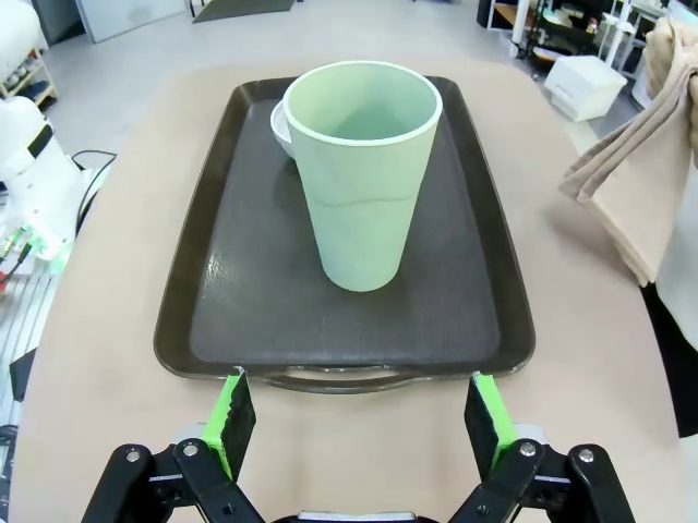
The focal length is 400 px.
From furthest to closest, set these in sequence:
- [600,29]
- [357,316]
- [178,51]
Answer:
[178,51] > [600,29] > [357,316]

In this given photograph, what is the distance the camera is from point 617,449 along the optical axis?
0.771ft

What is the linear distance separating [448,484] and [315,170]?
0.711ft

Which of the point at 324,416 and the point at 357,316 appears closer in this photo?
the point at 324,416

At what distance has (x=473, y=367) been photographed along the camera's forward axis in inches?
10.58

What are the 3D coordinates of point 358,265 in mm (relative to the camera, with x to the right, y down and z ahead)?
(3, -4, 282)

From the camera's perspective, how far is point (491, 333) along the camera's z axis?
0.947ft

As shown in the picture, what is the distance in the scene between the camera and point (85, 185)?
1.774ft

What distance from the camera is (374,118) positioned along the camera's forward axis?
245 millimetres

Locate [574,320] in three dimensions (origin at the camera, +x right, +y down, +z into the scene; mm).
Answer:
(185, 42, 297)

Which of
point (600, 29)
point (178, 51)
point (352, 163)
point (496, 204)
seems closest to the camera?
point (352, 163)

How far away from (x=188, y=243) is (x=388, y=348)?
0.642 feet

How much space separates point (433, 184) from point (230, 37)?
292.7 cm

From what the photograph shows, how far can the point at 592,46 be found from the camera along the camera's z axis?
2.00 meters

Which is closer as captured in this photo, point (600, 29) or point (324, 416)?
point (324, 416)

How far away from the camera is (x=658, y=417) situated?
0.800 ft

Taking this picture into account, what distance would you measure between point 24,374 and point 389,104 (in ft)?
1.89

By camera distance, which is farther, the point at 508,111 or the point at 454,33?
the point at 454,33

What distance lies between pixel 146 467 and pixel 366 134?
0.23 metres

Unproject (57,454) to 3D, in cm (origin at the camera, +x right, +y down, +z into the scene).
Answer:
(-24.9, 15.4, 23.9)

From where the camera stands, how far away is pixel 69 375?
0.915 feet

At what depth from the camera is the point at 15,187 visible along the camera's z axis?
1.374 ft

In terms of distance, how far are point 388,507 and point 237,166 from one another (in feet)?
1.16
